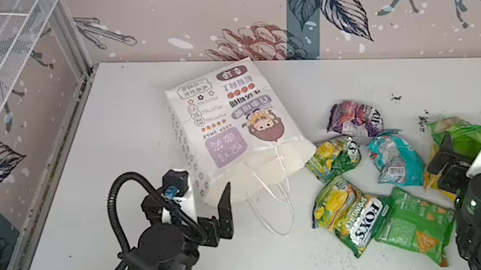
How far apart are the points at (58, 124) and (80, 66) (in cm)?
16.4
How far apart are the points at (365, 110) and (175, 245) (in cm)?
58.2
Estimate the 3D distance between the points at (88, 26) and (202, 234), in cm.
74.7
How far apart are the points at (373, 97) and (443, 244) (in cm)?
40.9
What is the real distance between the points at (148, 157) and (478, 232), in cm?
71.7
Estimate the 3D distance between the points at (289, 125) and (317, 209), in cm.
17.7
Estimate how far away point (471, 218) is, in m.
0.64
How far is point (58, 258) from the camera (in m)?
0.90
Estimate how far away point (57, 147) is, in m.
1.13
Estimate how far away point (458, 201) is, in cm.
71.9
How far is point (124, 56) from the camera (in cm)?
123.9
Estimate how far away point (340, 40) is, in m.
1.22
